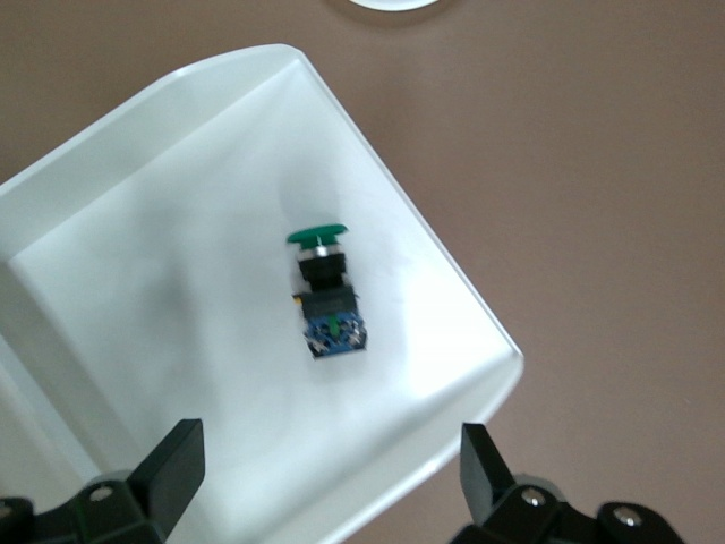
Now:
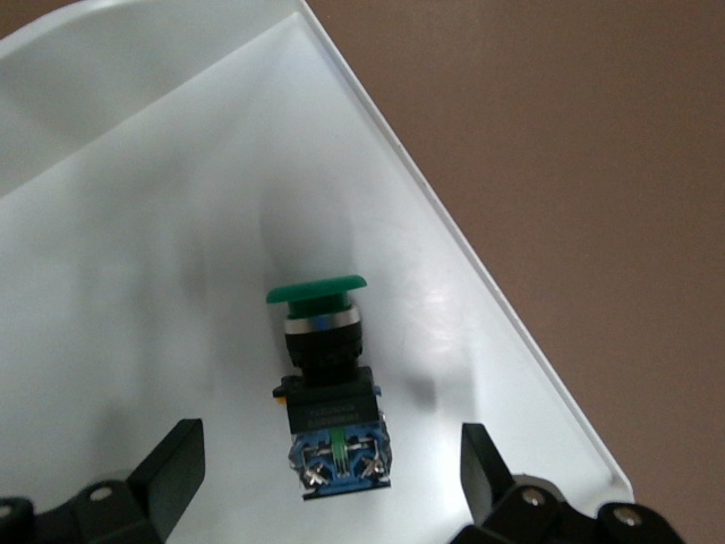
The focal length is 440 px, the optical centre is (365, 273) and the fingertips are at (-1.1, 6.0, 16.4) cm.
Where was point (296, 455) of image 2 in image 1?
[308, 332]
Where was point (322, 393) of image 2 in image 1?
[322, 295]
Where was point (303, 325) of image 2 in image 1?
[308, 255]
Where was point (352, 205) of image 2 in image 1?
[338, 183]
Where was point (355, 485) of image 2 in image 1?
[344, 350]
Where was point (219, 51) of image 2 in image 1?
[243, 90]
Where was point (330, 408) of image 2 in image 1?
[327, 303]
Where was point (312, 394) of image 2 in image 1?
[316, 296]
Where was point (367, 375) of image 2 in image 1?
[350, 285]
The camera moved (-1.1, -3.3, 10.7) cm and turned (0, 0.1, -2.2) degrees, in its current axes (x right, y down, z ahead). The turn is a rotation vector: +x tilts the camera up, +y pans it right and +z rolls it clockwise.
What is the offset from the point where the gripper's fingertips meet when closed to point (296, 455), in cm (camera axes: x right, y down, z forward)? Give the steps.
In image 1: (308, 332)
Lens distortion: small
Without the rotation = (308, 332) rotated by (0, -0.1, 2.2) degrees = (305, 330)
Shift in y = 330 - 455 = -125 px
Pixels from centre = 330 - 273 = 57 px
Depth = (focal length · move down - pixels from centre · move ahead) / shift = (440 · (-3.3) - 57 · 10.7) / (-125) = (-1452 - 609.9) / (-125) = -2061.9 / (-125) = 16.5 cm
Right of the camera = (x - centre x) · depth / focal length = (296 - 365) · 16.5 / 440 = -2.6 cm
Down from the camera = (y - centre y) · depth / focal length = (455 - 273) · 16.5 / 440 = 6.8 cm
From the fingertips = (right, down, depth) - fingertips = (-2.6, 6.8, 16.5) - (-1.1, 6.0, 16.4) = (-1.5, 0.8, 0.1) cm
If I closed now, would that point be between the fingertips? yes
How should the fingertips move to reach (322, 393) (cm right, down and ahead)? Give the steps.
In image 1: (322, 295)
Lens distortion: small
Without the rotation = (322, 295) rotated by (0, -0.1, 2.2) degrees = (320, 293)
Shift in y = 293 - 393 = -100 px
Pixels from centre = 293 - 273 = 20 px
Depth = (focal length · move down - pixels from centre · move ahead) / shift = (440 · (-3.3) - 20 · 10.7) / (-100) = (-1452 - 214) / (-100) = -1666 / (-100) = 16.7 cm
Right of the camera = (x - centre x) · depth / focal length = (322 - 365) · 16.7 / 440 = -1.6 cm
Down from the camera = (y - centre y) · depth / focal length = (393 - 273) · 16.7 / 440 = 4.6 cm
From the fingertips = (right, down, depth) - fingertips = (-1.6, 4.6, 16.7) - (-1.1, 6.0, 16.4) = (-0.5, -1.4, 0.3) cm
If I closed now, would that point be between the fingertips? maybe
